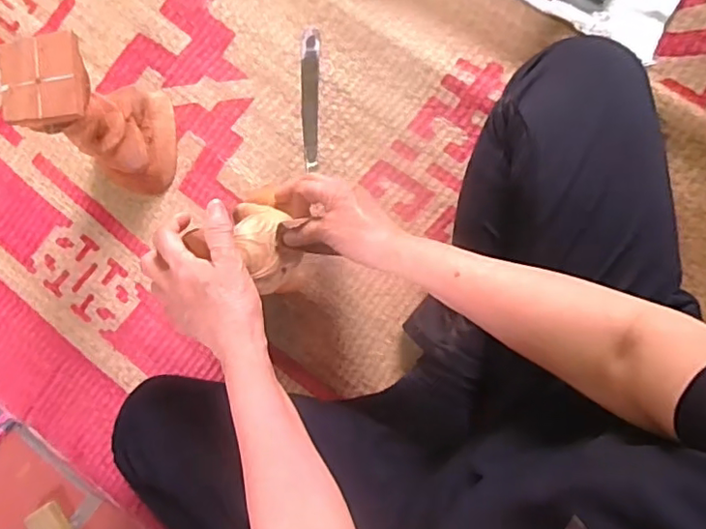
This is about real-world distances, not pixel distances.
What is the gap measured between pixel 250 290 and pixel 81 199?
13.96 inches

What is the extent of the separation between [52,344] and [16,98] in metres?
0.298

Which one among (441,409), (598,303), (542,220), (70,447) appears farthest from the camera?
(70,447)

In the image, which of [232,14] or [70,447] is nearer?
[70,447]

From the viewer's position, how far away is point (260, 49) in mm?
698

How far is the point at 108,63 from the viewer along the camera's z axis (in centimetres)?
70.9

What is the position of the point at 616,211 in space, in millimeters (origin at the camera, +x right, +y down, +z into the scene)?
(215, -40, 510)

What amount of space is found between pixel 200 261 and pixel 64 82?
0.739ft

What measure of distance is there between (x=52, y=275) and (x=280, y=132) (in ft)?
1.062

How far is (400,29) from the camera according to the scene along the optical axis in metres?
0.684

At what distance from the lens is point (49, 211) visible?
0.682 metres

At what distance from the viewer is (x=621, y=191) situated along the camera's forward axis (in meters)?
0.512

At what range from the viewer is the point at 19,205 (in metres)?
0.682

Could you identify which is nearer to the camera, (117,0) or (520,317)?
(520,317)

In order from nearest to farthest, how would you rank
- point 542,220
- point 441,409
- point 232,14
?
point 542,220 < point 441,409 < point 232,14

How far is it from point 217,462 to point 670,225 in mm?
452

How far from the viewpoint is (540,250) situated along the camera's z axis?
52.7cm

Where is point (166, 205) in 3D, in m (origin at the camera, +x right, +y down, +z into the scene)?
(-0.224, -0.068, 0.683)

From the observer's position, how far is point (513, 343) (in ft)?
1.486

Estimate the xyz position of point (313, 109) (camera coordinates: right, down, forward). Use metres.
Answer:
(-0.048, -0.174, 0.686)

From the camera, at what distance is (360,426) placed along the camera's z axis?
563 mm

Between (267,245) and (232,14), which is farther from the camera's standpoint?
(232,14)

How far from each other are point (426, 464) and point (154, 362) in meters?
0.338
